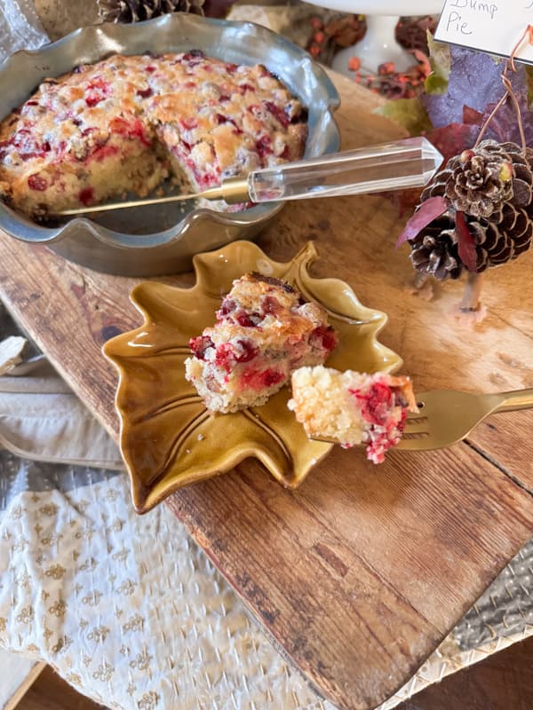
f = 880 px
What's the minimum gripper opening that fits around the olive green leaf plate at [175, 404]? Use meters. 0.166 meters
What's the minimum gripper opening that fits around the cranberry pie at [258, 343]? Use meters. 0.060 meters
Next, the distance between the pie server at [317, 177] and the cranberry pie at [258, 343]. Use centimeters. 12.3 centimeters
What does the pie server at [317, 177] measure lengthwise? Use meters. 0.242 meters
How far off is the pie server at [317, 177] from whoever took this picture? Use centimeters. 55.7 centimeters
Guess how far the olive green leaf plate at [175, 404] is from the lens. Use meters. 0.521 meters
